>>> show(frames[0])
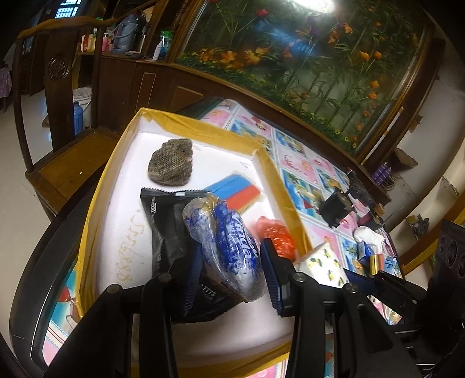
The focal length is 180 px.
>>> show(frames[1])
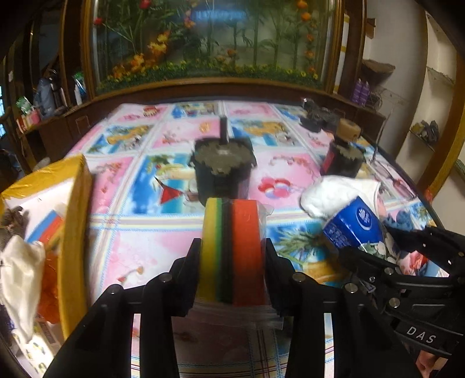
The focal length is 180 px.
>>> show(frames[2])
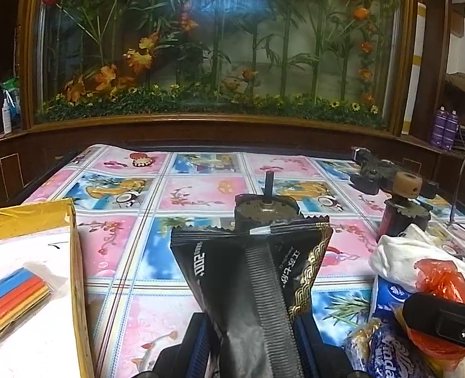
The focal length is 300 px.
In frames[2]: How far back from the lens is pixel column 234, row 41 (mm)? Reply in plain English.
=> The depth of pixel column 234, row 41 is 1281 millimeters.
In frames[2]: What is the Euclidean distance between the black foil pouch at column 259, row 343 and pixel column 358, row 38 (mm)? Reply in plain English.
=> Measured point to point, the black foil pouch at column 259, row 343 and pixel column 358, row 38 are 1600 millimeters apart.
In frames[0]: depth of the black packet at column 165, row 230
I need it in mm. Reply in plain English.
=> The distance from the camera to the black packet at column 165, row 230 comes out to 135 millimeters.
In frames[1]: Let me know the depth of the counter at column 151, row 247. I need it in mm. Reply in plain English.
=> The depth of the counter at column 151, row 247 is 156 millimeters.
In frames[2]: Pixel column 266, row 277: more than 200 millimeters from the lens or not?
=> No
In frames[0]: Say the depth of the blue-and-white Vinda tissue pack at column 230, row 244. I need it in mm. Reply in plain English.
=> Seen from the camera, the blue-and-white Vinda tissue pack at column 230, row 244 lies at a depth of 104 millimeters.
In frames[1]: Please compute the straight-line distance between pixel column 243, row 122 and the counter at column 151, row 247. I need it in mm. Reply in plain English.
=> As the crow flies, pixel column 243, row 122 to the counter at column 151, row 247 is 329 millimeters.
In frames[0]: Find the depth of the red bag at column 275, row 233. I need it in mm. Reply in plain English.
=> The red bag at column 275, row 233 appears at a camera distance of 202 millimeters.
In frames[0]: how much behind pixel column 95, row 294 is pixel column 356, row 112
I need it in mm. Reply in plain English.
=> From the viewpoint, pixel column 356, row 112 is farther than pixel column 95, row 294 by approximately 1063 millimeters.
